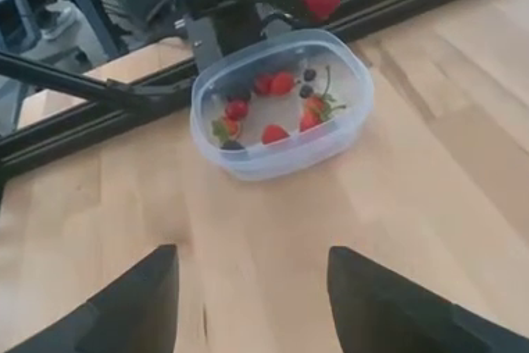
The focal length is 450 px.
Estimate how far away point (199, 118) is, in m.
0.49
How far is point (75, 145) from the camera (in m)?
0.58
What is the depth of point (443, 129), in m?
0.41
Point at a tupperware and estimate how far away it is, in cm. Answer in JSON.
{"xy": [281, 100], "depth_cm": 50.5}
